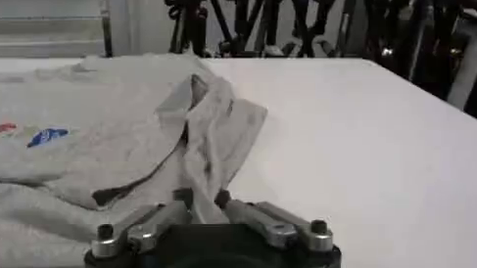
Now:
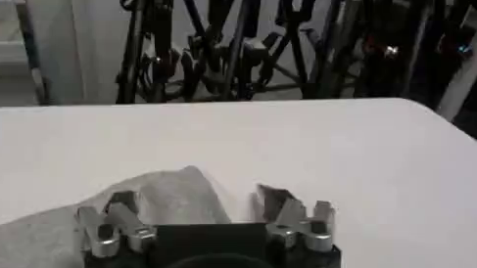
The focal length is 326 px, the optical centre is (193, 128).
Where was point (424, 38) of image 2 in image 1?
[422, 44]
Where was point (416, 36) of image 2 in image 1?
[414, 42]
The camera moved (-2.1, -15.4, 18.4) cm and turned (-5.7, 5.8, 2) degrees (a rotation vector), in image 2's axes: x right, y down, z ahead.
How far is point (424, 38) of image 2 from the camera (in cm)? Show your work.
Same point in image 1: (422, 44)
Lens distortion: small
Corrected for the turn = (422, 44) rotated by (5.7, -5.8, -2) degrees = (379, 8)
Disparity in x = 379 - 424 = -45 px
Pixels from centre = 379 - 193 = 186 px
Depth = (focal length * move right - pixels from centre * move ahead) / disparity = (326 * (-2.1) - 186 * 18.4) / (-45) = (-684.6 - 3422.4) / (-45) = -4107 / (-45) = 91.3 cm
